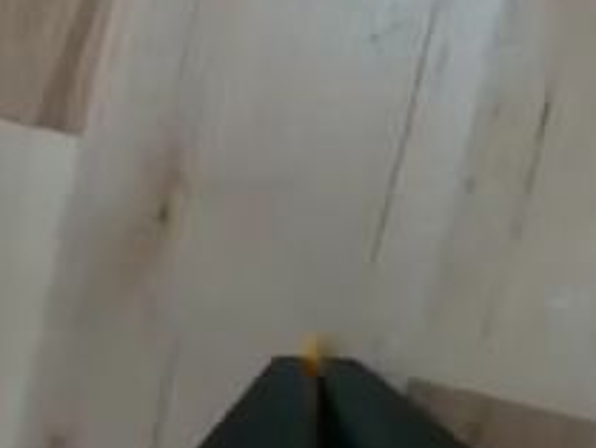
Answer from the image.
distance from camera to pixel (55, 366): 0.094 m
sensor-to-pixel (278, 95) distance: 0.092 m
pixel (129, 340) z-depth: 0.094 m
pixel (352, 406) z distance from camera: 0.091 m
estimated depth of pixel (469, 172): 0.093 m
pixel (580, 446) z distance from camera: 0.096 m
